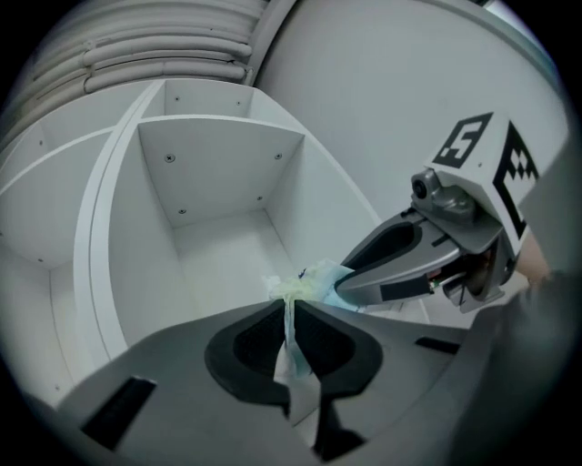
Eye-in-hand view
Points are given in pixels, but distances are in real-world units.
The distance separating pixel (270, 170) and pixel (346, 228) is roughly 7.7 in.
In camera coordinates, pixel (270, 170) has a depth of 11.0 in.
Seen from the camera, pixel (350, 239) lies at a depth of 8.7 in.
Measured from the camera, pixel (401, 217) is 5.0 in away.
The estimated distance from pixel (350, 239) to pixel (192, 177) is 11.3 in.
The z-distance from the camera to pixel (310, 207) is 10.7 in.
